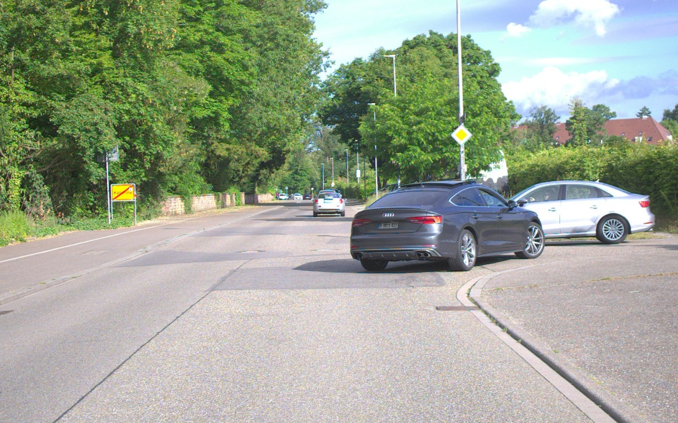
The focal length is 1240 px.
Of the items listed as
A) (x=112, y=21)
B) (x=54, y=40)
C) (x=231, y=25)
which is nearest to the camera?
(x=54, y=40)

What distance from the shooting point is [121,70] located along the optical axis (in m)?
51.5

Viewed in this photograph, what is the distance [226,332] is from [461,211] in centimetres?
726

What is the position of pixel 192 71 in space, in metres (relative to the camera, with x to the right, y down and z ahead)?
(-6.74, -6.44, 57.27)

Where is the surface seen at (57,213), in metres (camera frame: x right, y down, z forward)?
(-10.45, 0.07, 45.96)

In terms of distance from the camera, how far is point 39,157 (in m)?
50.0

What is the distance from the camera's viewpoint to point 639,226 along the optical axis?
26.2 metres

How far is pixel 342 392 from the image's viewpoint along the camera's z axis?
9.04 meters

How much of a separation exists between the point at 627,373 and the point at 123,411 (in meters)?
3.87

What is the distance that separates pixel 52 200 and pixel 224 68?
22.9 m

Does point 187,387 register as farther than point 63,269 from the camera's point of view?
No

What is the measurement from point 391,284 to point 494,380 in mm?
8313

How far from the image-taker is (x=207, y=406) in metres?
8.68

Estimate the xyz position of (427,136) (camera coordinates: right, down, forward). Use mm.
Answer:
(3666, -3111, 51591)

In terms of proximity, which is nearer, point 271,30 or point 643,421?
point 643,421

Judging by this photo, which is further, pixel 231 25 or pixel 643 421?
pixel 231 25

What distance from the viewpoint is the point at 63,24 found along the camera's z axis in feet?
154

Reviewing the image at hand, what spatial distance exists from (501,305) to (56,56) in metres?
36.5

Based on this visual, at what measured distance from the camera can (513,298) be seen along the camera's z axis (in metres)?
16.0

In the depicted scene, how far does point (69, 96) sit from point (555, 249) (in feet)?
91.9

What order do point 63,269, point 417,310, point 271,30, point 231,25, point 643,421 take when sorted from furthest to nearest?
1. point 271,30
2. point 231,25
3. point 63,269
4. point 417,310
5. point 643,421

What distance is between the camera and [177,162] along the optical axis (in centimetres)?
5710

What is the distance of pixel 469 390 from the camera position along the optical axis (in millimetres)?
9155
